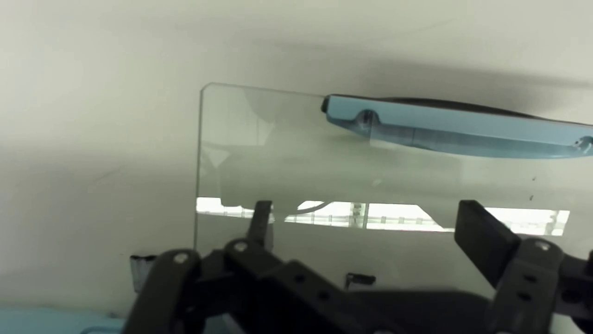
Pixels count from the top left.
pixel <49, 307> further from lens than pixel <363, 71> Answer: yes
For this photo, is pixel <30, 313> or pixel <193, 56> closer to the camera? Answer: pixel <193, 56>
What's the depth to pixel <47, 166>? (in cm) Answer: approx. 19.1 centimetres
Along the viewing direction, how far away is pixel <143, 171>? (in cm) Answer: approx. 19.5 centimetres
